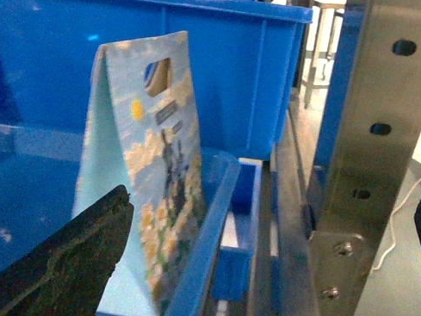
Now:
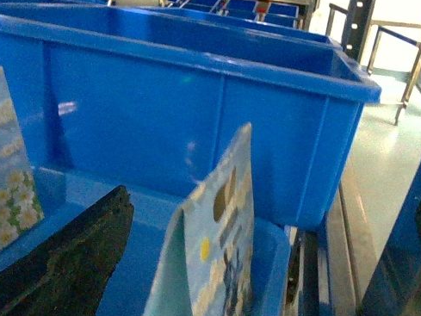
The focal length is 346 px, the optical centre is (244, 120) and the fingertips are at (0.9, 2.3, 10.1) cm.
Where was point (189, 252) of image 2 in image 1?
[116, 97]
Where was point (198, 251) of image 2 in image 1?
[128, 105]
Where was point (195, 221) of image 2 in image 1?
[122, 72]
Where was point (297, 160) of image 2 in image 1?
[242, 87]
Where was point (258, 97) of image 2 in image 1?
[200, 27]
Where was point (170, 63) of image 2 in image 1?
out of view
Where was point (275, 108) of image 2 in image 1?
[216, 37]
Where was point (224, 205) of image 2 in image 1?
[158, 87]
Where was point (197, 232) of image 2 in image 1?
[125, 86]
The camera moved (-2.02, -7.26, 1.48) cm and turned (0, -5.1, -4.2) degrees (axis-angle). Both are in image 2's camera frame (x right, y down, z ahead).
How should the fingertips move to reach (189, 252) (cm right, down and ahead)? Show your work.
Match in image 1: (116, 97)
Lens distortion: small
With the camera's turn undone = (116, 97) rotated by (0, 5.1, 4.2) degrees = (152, 90)
Parallax in y = 90 - 252 = -162 px
Pixels from centre = 90 - 120 = -30 px
Depth = (focal length * move down - pixels from centre * move ahead) / parallax = (346 * (-7.26) - (-30) * 1.48) / (-162) = (-2511.96 - (-44.4)) / (-162) = -2467.56 / (-162) = 15.2 cm
Right of the camera = (x - centre x) * depth / focal length = (189 - 244) * 15.2 / 346 = -2.4 cm
Down from the camera = (y - centre y) * depth / focal length = (252 - 120) * 15.2 / 346 = 5.8 cm
From the fingertips = (right, down, depth) - fingertips = (-2.4, 5.8, 15.2) - (0.9, 2.3, 10.1) = (-3.3, 3.5, 5.1) cm
Between the fingers? no
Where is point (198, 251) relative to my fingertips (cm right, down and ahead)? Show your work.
Match in image 1: (128, 105)
Lens distortion: small
With the camera's turn undone = (128, 105) rotated by (0, 5.1, 4.2) degrees = (163, 98)
Parallax in y = 98 - 251 = -153 px
Pixels from centre = 98 - 120 = -22 px
Depth = (focal length * move down - pixels from centre * move ahead) / parallax = (346 * (-7.26) - (-22) * 1.48) / (-153) = (-2511.96 - (-32.56)) / (-153) = -2479.4 / (-153) = 16.2 cm
Right of the camera = (x - centre x) * depth / focal length = (198 - 244) * 16.2 / 346 = -2.2 cm
Down from the camera = (y - centre y) * depth / focal length = (251 - 120) * 16.2 / 346 = 6.1 cm
From the fingertips = (right, down, depth) - fingertips = (-2.2, 6.1, 16.2) - (0.9, 2.3, 10.1) = (-3.1, 3.8, 6.1) cm
Between the fingers? no
